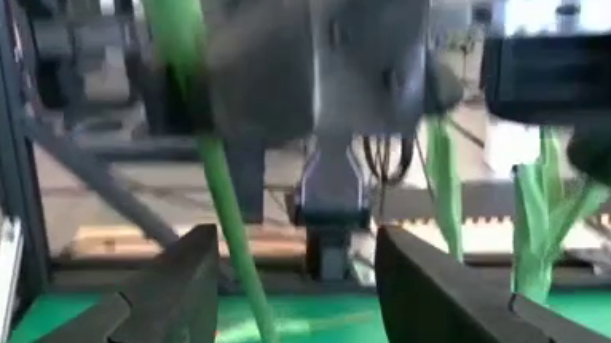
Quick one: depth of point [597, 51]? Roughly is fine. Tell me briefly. About 0.14 metres.
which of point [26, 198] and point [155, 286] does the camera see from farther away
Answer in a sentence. I think point [26, 198].
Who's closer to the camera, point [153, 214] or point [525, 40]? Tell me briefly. Should be point [525, 40].
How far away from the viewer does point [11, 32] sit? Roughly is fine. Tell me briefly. Looks like 0.49 metres.
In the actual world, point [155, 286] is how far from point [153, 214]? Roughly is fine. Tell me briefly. Looks like 0.53 metres.
